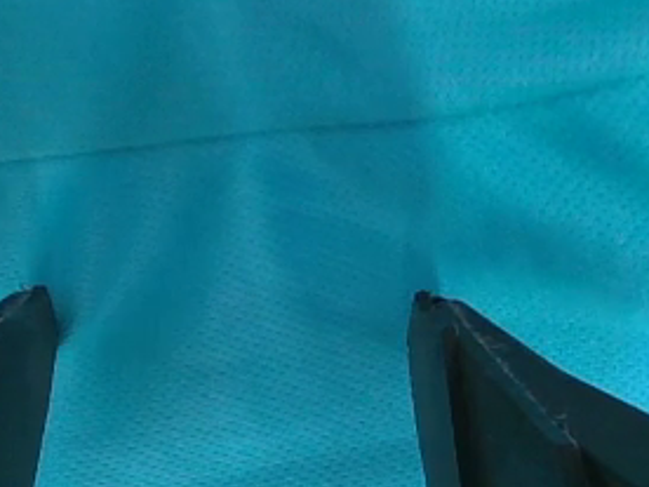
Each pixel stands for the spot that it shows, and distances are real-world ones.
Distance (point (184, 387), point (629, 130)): 83 mm.
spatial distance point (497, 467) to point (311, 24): 69 mm.
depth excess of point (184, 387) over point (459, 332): 23 mm.
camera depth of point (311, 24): 139 mm.
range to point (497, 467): 113 mm.
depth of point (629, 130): 147 mm.
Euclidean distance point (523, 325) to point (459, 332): 28 mm.
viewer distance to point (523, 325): 156 mm.
